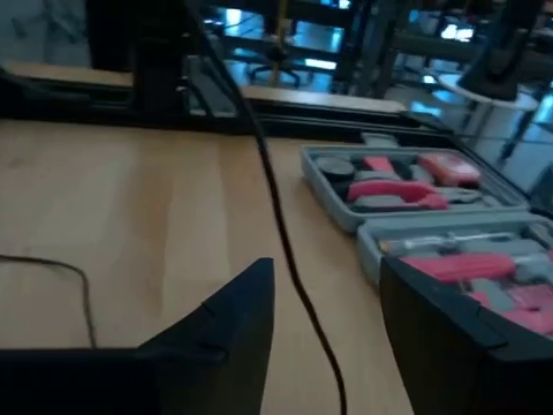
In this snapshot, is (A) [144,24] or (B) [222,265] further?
(A) [144,24]

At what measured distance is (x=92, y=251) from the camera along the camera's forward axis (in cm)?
25.0

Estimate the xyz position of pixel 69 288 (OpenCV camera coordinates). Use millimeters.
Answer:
(-121, 48, 223)

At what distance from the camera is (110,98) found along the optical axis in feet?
1.373

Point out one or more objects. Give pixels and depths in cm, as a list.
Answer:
- tool case [462, 243]: 28.6 cm

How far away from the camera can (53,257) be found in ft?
0.787

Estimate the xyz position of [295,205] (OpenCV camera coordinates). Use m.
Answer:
(0.017, -0.001, 0.332)

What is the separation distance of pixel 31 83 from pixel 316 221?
331 mm

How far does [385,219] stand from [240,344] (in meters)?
0.240

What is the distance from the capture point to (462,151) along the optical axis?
0.452 metres

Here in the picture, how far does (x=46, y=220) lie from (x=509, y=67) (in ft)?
5.452

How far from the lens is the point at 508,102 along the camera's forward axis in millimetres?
1381

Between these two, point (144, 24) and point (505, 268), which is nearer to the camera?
point (505, 268)

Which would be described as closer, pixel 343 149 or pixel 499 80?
pixel 343 149

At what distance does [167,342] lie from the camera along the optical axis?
0.197ft

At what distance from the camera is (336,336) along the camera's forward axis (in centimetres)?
22.2

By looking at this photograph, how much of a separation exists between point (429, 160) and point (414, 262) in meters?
0.177

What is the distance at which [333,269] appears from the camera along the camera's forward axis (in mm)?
270
